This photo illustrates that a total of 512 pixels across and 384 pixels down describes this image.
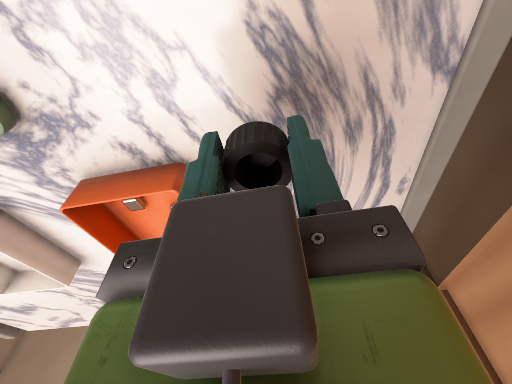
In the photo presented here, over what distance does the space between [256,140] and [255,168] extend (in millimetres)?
42

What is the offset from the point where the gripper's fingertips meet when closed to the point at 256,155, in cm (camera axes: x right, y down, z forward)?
(0.1, 0.8, 0.5)

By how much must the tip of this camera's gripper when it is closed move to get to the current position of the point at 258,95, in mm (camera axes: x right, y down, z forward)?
(2, -50, 45)

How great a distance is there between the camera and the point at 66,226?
32.7 cm

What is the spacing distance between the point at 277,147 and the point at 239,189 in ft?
0.131

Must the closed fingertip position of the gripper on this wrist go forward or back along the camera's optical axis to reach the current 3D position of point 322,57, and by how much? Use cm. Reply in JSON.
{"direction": "forward", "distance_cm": 2.4}

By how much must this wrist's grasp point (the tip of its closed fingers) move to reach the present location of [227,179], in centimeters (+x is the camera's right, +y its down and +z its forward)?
(-1.8, 2.5, -0.9)

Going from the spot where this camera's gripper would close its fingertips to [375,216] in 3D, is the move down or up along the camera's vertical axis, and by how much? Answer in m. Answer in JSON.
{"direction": "down", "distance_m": 0.041}

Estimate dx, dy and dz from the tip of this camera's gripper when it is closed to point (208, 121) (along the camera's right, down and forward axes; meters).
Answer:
(-0.044, -0.032, 0.061)

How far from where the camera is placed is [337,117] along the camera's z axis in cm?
21.6

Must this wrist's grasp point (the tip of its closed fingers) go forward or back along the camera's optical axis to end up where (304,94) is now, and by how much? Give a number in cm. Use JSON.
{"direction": "forward", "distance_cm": 4.5}

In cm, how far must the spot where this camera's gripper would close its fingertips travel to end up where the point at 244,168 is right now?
2.0

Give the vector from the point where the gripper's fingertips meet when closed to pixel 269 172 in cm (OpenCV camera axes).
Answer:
(1.0, 2.0, 0.7)

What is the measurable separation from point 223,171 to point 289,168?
0.132 feet

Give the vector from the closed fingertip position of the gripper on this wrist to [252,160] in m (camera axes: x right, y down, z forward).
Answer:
(-0.002, 0.011, 0.008)

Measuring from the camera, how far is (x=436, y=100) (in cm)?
20.6

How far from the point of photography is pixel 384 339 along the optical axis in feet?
0.159

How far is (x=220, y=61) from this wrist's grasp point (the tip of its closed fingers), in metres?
0.078

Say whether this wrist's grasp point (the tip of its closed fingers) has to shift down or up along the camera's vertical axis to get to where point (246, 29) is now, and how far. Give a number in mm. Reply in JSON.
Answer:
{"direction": "up", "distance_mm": 83}

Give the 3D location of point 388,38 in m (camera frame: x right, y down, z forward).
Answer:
(0.098, -0.114, 0.171)
